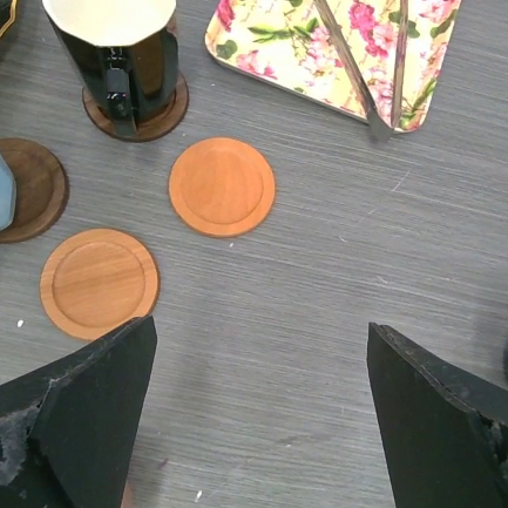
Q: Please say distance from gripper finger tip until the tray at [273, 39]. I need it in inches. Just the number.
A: 14.6
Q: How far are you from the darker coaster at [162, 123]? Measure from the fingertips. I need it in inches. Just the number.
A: 11.7
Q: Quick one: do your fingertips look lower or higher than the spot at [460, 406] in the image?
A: higher
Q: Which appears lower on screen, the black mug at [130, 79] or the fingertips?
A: the fingertips
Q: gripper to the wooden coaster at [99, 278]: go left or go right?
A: left
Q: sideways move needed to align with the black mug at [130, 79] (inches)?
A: left by 3.5
